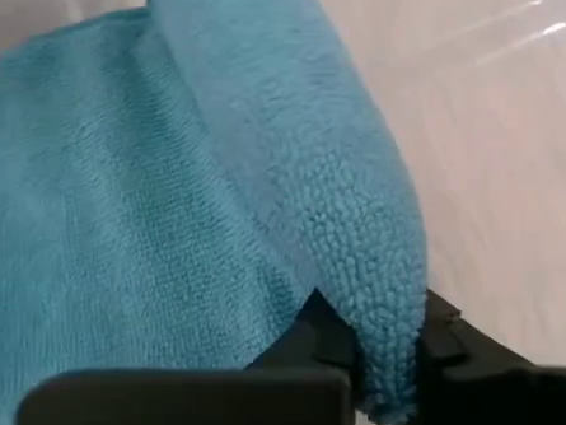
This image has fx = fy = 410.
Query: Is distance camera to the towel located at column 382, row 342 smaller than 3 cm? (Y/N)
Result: N.
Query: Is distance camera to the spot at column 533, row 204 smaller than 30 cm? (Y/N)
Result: Y.
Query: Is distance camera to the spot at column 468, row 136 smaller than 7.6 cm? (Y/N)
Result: N.
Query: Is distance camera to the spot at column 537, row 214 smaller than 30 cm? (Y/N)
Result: Y.
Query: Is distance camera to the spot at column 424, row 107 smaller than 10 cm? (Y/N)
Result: N.
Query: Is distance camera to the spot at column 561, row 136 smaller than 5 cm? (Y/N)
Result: N.
